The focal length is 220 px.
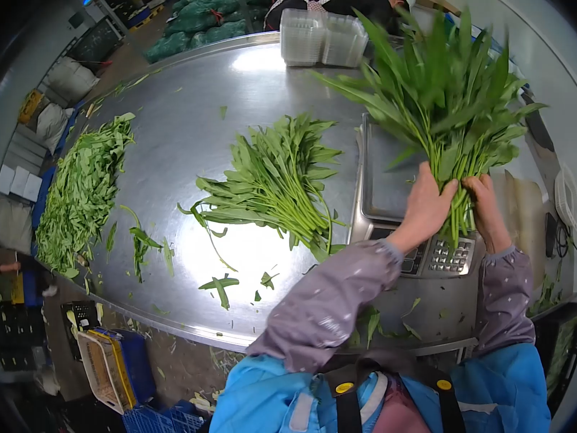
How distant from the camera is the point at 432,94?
0.638 ft

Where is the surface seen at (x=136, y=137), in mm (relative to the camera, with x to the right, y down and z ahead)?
(-603, -318, 686)

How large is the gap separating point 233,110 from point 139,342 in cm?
166.5

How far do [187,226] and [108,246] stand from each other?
14.47 inches

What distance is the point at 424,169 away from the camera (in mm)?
279

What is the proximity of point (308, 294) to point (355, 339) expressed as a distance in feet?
0.910

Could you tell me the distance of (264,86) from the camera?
25.78 inches

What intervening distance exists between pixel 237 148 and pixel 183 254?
317mm

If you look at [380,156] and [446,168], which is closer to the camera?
[446,168]

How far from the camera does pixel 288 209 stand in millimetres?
504

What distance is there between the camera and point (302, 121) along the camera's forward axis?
1.756ft

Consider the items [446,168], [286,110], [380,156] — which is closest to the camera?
[446,168]

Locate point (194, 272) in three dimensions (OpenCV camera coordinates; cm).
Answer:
(-24.1, 14.1, 52.0)

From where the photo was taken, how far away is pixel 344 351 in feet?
1.426

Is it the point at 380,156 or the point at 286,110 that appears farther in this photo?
the point at 286,110

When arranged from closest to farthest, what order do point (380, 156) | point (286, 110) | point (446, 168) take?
point (446, 168) → point (380, 156) → point (286, 110)

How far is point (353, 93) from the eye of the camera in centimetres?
32.6

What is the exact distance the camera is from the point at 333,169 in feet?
1.767

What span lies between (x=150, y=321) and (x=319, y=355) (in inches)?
19.23

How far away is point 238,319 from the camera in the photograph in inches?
19.00

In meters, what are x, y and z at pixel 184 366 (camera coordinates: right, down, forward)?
(-0.749, 1.063, 1.181)

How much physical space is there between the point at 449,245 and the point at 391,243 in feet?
0.868
